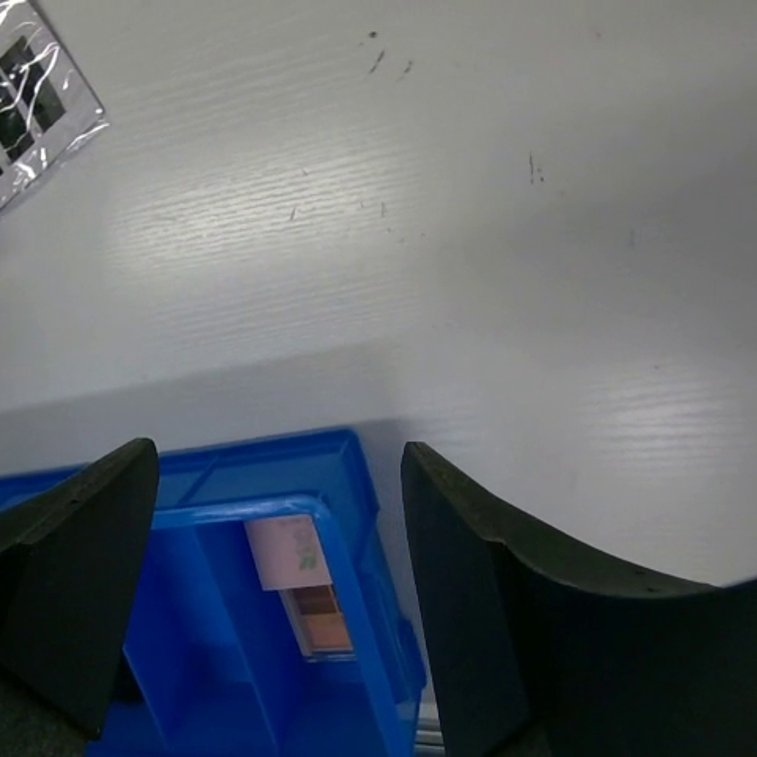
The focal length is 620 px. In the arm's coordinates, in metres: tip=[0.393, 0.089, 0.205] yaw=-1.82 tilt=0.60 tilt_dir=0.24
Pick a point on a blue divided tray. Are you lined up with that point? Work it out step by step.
Blue divided tray: at (221, 671)
Going straight down, the gripper lands at: (406, 293)
Offset right in the image: about -0.116 m
Offset up in the image: about -0.285 m
Image right, in the arm's axes = (cos(yaw), sin(yaw)) = (cos(-1.82), sin(-1.82)) = (-0.247, -0.969)
Image up, in the arm's axes = (-sin(yaw), cos(yaw)) = (0.969, -0.247)
Move = offset right * image right + offset up * image up = -0.116 * (-0.247, -0.969) + (-0.285) * (0.969, -0.247) = (-0.248, 0.183) m
Target = tip + move = (0.393, 0.089) + (-0.248, 0.183) = (0.145, 0.272) m
Length of the move = sqrt((-0.248)^2 + 0.183^2) = 0.308 m
Lined up (within 0.02 m)? 0.308 >= 0.02, so no
